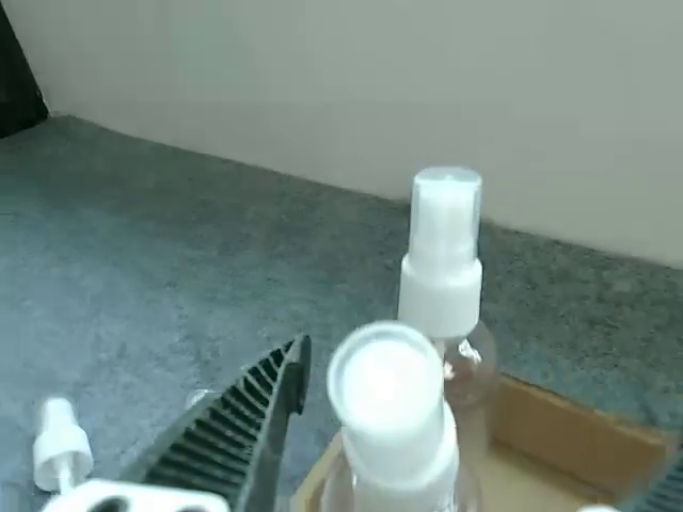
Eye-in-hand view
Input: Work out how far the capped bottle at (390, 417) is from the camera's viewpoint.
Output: 7.6cm.
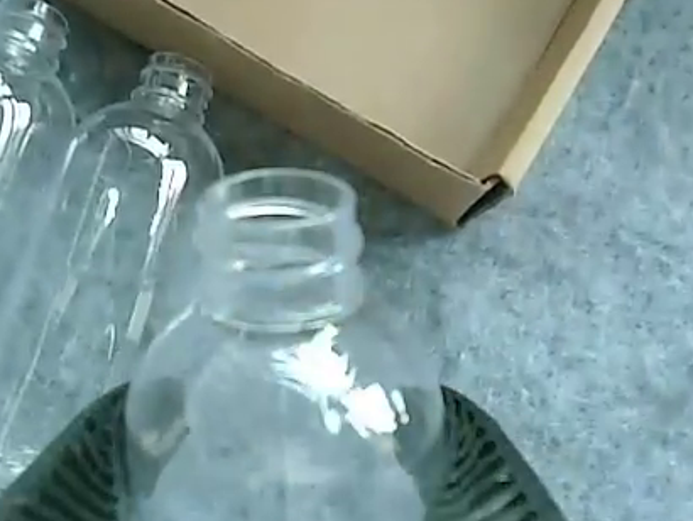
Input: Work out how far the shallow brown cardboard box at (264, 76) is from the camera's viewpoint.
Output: 18.9cm.
